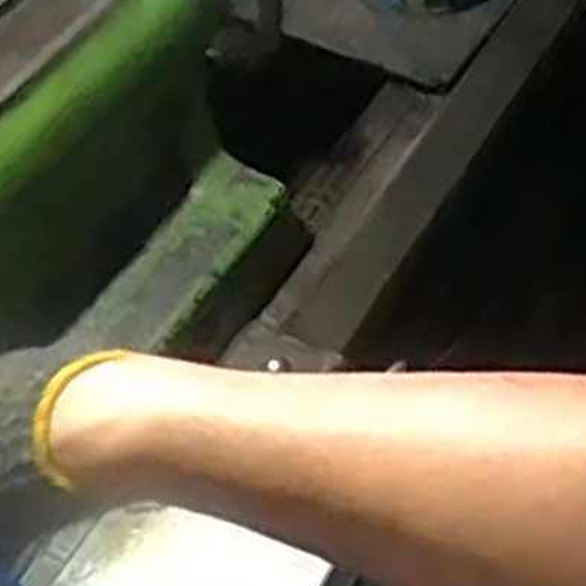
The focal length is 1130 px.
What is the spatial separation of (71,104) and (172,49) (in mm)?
96

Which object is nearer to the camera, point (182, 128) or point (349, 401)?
point (349, 401)

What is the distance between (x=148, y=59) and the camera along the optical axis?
0.939m

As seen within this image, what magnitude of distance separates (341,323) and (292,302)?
0.051 meters

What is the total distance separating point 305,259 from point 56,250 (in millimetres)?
223

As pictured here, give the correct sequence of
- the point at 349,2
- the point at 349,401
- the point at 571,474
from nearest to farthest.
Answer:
the point at 571,474
the point at 349,401
the point at 349,2

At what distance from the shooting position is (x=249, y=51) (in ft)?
3.281

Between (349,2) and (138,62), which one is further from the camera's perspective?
(349,2)

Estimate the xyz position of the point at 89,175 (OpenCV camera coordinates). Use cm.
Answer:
(-17.8, -10.3, 98.4)

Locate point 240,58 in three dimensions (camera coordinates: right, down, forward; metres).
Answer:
(-0.047, -0.210, 1.004)

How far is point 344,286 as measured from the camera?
3.237 feet

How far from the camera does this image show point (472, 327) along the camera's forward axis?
992mm

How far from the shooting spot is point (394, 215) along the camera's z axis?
104.8 cm

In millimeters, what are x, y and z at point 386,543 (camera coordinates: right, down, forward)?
(33, 87, 395)

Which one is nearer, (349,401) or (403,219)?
(349,401)

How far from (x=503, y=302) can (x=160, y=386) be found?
59.6 cm

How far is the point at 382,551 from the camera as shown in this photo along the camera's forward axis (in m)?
0.398

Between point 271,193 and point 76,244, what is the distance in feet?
0.605

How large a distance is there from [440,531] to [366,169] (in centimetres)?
68.3

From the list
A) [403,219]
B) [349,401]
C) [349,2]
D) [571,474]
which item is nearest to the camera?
[571,474]

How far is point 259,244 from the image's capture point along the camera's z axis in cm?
93.9

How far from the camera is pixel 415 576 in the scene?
397 mm

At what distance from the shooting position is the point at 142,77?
3.113 ft
